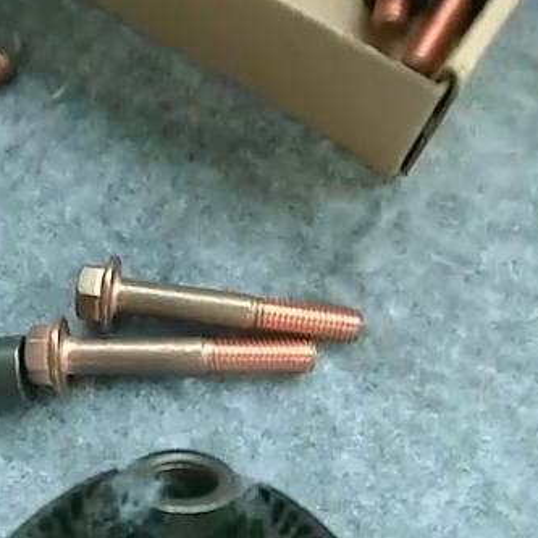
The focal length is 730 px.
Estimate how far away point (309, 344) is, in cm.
19.1
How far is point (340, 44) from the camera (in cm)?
15.8
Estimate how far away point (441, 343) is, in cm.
19.6
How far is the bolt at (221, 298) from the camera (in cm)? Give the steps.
Physical size ≈ 6.0 cm
Edge pixels: (76, 291), (307, 303)
Apparent size = √((307 − 76)² + (303 − 291)²) = 231 px
Distance = focal length × physical size / apparent size = 730 × 6.0 / 231 = 19.0 cm
